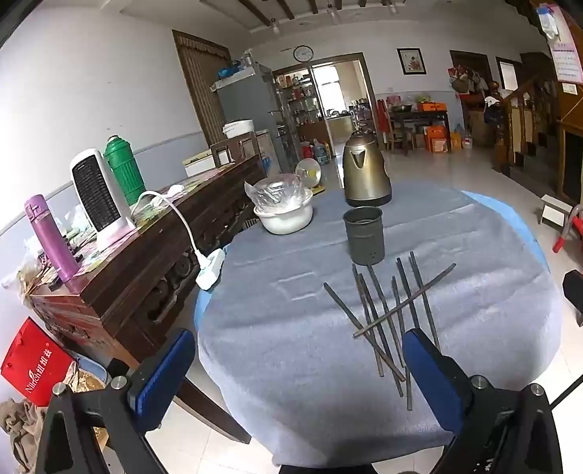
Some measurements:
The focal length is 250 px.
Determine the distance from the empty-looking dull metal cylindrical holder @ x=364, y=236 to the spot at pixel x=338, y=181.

2.705 m

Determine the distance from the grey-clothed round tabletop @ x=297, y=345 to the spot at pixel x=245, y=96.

3.078 m

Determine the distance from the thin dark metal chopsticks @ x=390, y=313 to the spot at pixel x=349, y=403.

0.162 m

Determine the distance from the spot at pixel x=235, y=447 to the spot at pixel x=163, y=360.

1.018 m

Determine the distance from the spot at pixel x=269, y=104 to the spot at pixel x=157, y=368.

3.126 m

